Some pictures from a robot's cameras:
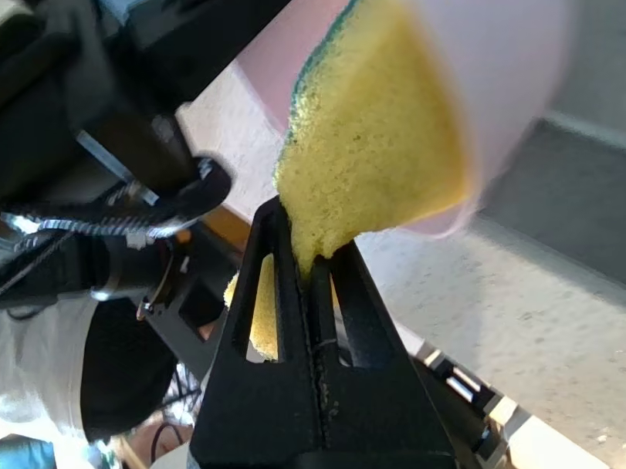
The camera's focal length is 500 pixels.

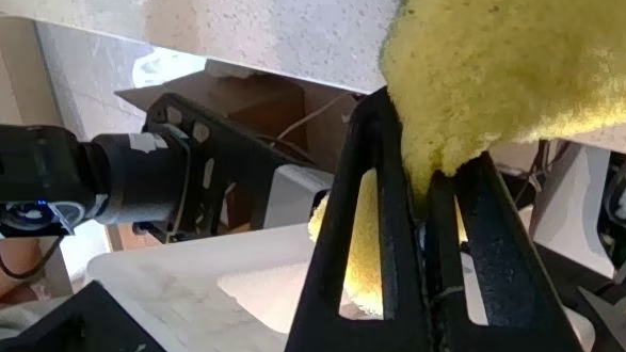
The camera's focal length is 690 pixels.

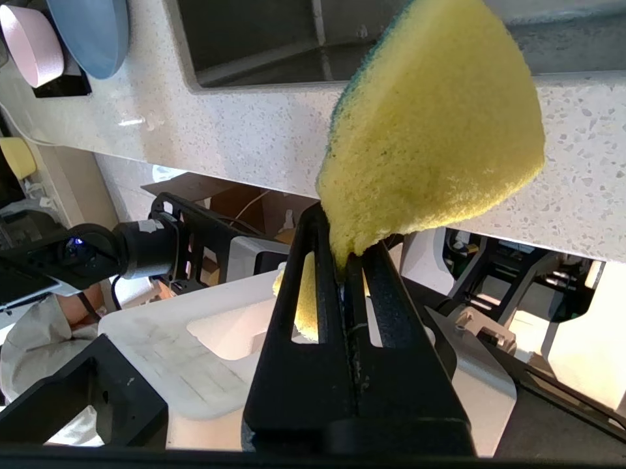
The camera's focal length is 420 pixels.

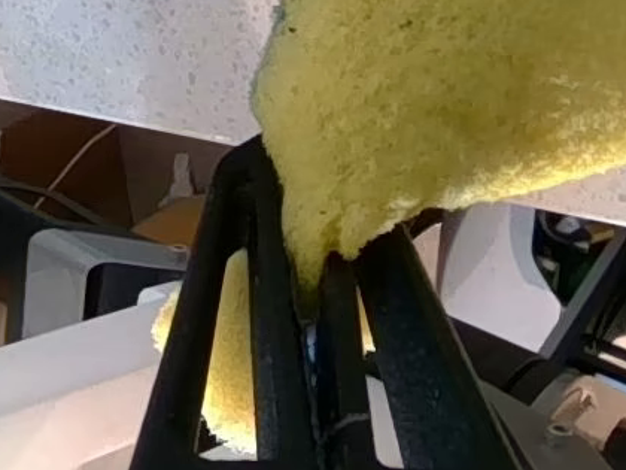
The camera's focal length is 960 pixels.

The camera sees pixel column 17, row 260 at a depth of 561 mm.
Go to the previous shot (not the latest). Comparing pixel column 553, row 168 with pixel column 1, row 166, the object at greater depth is pixel column 1, row 166.
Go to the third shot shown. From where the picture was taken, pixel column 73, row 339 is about 1198 mm away.
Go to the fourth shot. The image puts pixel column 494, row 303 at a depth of 1214 mm.
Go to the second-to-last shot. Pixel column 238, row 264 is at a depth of 557 mm.
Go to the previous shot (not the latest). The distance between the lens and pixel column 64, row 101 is 770 mm.
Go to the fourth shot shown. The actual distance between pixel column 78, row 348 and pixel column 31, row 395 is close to 44 mm.
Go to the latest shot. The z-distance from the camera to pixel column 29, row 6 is 423 mm.
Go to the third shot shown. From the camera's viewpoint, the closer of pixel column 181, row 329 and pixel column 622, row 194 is pixel column 622, row 194.
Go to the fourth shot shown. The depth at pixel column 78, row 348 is 402 mm.
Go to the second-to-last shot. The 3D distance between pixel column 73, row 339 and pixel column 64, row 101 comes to 741 mm.
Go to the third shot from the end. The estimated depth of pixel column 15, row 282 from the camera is 1349 mm.
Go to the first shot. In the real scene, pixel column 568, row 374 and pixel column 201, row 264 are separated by 378 mm, point to point.
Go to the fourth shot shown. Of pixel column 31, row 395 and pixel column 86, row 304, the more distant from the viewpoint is pixel column 86, row 304.
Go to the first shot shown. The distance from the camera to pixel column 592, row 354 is 291 mm.
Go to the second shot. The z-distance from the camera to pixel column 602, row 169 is 1100 mm.
